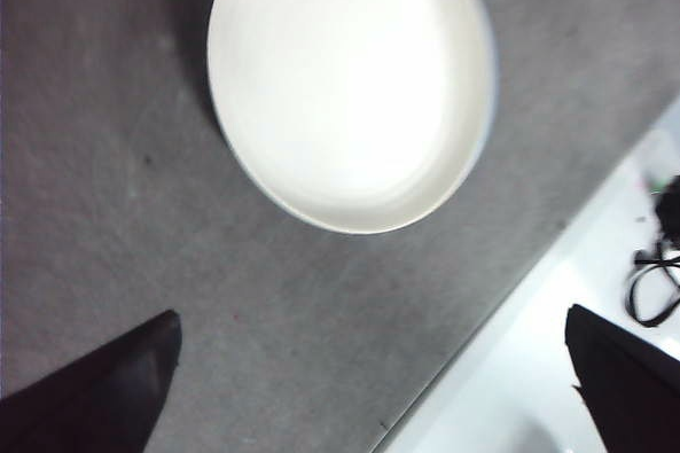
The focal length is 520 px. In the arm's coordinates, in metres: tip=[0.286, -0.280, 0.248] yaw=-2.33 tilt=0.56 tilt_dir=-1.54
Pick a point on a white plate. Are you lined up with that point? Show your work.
White plate: at (350, 71)
Going straight down, the gripper lands at: (234, 254)
Error right in the picture ≈ 0.075 m
Error up in the picture ≈ 0.121 m
Picture right, in the arm's axes = (cos(yaw), sin(yaw)) = (cos(-2.33), sin(-2.33)) = (-0.688, -0.725)
Picture up, in the arm's axes = (-sin(yaw), cos(yaw)) = (0.725, -0.688)
Move = error right × picture right + error up × picture up = 0.075 × (-0.688, -0.725) + 0.121 × (0.725, -0.688) = (0.036, -0.138) m
New position = tip + move = (0.286, -0.280) + (0.036, -0.138) = (0.322, -0.418) m
Distance to move = √(0.036² + (-0.138)²) = 0.143 m
Lined up (within 0.02 m)? 0.143 ≥ 0.02, so no
